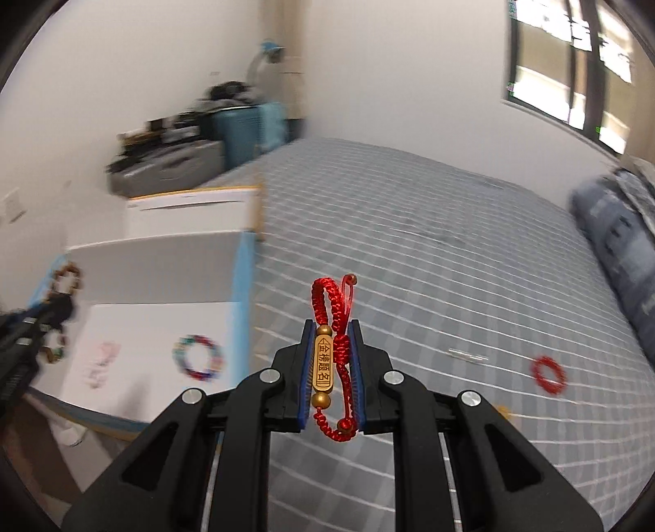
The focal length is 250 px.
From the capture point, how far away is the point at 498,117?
75.2 cm

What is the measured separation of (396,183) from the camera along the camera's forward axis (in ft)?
2.749

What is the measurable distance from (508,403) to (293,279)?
0.376m

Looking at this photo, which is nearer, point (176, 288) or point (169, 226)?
point (176, 288)

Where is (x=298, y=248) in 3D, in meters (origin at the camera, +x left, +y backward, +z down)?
(0.056, -0.491, -0.035)

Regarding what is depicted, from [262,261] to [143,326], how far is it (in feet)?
0.785

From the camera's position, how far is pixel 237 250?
1.004 feet

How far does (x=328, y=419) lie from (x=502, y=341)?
290 mm

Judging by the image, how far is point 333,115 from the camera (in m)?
1.101

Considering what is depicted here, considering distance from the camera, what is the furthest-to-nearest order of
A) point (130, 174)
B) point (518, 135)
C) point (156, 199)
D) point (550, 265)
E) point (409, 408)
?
point (518, 135) → point (130, 174) → point (550, 265) → point (156, 199) → point (409, 408)

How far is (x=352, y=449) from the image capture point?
203 mm

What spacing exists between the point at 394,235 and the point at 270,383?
53.4 centimetres

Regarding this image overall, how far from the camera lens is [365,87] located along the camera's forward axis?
0.952 metres

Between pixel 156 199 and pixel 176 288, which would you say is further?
pixel 156 199

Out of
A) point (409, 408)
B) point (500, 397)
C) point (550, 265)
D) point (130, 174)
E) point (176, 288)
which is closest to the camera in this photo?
point (409, 408)

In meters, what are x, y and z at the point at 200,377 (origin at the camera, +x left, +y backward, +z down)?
(0.152, -0.251, 0.131)

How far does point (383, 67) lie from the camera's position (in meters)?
0.860

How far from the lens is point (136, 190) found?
23.56 inches

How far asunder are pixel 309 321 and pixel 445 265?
446 millimetres

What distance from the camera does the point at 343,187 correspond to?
786 millimetres

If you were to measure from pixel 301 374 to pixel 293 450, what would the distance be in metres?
0.187

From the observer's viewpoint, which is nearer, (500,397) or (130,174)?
(500,397)

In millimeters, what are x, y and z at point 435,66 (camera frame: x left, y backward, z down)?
(-459, -760, -867)
